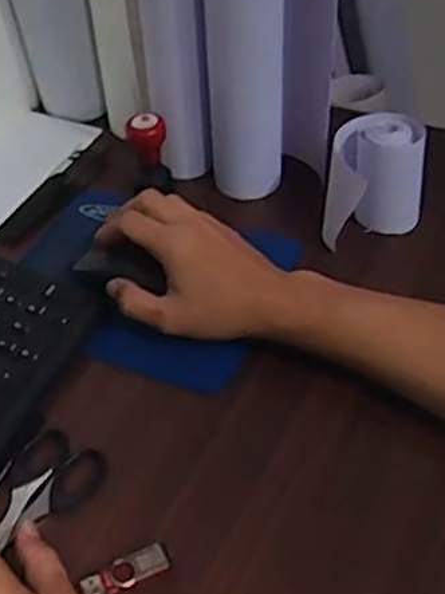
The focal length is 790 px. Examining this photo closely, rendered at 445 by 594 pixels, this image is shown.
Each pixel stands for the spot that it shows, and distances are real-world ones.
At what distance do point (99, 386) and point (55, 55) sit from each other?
0.390m

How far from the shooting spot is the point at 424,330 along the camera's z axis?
1.696 feet

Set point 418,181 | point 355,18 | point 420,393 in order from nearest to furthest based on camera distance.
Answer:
point 420,393, point 418,181, point 355,18

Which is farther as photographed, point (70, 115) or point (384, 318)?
point (70, 115)

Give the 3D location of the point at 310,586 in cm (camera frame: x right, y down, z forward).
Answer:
(5.1, 16.9, 45.7)

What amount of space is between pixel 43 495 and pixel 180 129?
1.247 feet

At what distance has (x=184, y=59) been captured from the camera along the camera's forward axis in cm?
68.4

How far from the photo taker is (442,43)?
110.5 cm

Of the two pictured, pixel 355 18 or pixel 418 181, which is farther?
pixel 355 18

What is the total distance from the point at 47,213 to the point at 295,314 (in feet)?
0.929

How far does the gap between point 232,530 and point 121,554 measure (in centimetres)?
6.9

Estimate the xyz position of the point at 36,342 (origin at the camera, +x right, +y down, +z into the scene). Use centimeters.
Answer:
(-13.6, 3.4, 57.3)

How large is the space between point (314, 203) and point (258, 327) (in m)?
0.234

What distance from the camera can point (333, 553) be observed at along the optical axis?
466 mm

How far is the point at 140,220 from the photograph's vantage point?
1.928ft

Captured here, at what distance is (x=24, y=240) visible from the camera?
0.687 metres

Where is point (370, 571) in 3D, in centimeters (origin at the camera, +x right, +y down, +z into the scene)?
(8.7, 16.2, 46.2)

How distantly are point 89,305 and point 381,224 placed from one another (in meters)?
0.253

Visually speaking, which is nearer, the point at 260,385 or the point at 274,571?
the point at 274,571

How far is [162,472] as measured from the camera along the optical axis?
1.691 ft

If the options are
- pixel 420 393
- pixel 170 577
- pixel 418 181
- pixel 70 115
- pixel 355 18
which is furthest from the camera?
pixel 355 18

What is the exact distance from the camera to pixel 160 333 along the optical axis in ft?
1.928

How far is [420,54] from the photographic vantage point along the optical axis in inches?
43.68
